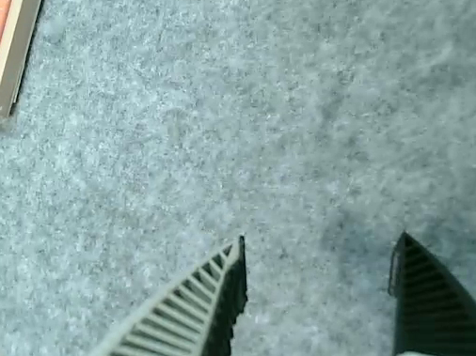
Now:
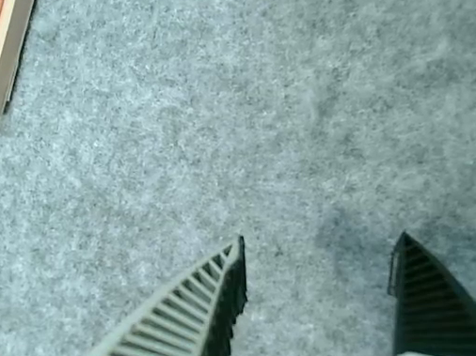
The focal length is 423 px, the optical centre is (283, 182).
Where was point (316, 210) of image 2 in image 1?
[321, 213]
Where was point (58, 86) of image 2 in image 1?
[64, 89]
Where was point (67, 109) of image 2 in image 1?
[72, 111]
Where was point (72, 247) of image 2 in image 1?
[77, 248]
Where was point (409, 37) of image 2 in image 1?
[414, 41]
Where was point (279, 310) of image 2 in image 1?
[284, 312]
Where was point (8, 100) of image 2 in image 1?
[15, 101]
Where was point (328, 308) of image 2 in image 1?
[333, 311]
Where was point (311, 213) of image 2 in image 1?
[316, 216]
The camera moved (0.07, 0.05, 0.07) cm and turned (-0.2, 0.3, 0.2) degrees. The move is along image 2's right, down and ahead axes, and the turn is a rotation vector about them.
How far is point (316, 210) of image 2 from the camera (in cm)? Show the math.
Match in image 1: (321, 213)
Lens distortion: small
With the camera's turn undone = (321, 213) rotated by (0.2, -0.3, -0.2) degrees = (319, 211)
Parallax in x = 319 - 316 = 3 px, too small to triangulate
Depth by eye: about 14.7 cm
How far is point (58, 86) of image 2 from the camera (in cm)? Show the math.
Match in image 1: (64, 89)
Lens distortion: small
With the camera's turn undone = (64, 89) rotated by (0.2, -0.3, -0.2) degrees = (61, 88)
Parallax in x = 61 - 58 = 3 px, too small to triangulate
Depth by eye: about 21.3 cm
